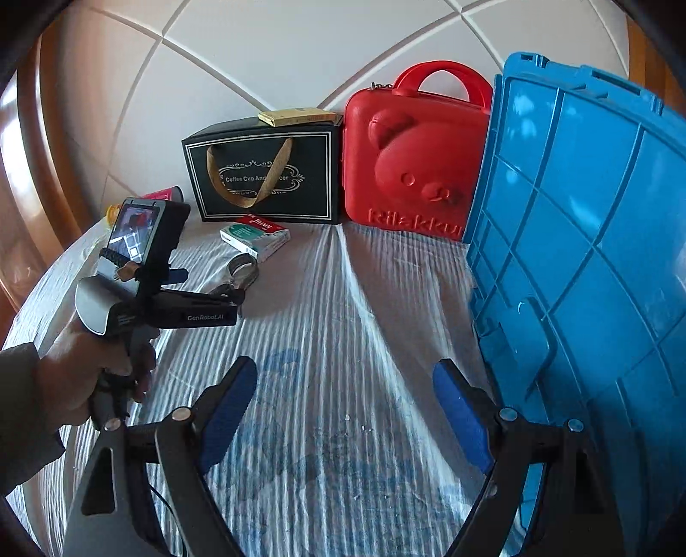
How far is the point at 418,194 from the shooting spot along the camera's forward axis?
0.35 meters

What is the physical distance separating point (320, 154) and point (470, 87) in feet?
0.87

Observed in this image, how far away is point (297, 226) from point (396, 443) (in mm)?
373

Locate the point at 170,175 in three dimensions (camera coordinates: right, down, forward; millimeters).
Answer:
(-430, -288, 515)

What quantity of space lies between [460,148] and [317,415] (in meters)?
0.37

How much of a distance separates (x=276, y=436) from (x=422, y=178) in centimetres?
36.2

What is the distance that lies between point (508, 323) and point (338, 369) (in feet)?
0.58

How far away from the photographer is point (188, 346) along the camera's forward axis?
283 millimetres

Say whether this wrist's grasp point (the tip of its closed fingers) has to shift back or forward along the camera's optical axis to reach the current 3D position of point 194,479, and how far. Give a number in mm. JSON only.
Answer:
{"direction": "back", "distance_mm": 85}

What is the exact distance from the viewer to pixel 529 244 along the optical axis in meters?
0.14

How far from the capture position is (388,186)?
0.36 metres

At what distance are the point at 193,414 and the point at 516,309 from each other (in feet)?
0.62

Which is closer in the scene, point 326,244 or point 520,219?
point 520,219

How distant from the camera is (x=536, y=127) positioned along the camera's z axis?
0.11 metres

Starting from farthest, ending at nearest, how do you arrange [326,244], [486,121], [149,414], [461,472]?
[326,244]
[486,121]
[149,414]
[461,472]

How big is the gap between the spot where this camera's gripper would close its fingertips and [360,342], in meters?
0.17

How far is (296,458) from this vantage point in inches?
8.20

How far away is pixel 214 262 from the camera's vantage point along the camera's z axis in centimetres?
38.7

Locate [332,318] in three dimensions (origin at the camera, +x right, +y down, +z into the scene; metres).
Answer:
(-0.012, 0.034, 0.322)

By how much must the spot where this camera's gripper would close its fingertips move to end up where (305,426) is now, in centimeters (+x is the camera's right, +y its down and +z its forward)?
(-3.7, 9.5, 10.1)

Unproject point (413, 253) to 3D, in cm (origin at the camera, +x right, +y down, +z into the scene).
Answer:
(11.4, -5.9, 40.9)

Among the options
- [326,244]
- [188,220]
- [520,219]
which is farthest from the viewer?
[188,220]

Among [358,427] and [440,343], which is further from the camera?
[440,343]

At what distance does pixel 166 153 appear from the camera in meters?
0.47

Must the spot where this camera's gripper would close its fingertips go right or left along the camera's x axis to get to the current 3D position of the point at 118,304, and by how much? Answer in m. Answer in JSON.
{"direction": "left", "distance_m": 0.156}

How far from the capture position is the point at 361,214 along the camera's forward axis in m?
0.41

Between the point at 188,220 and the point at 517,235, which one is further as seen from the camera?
the point at 188,220
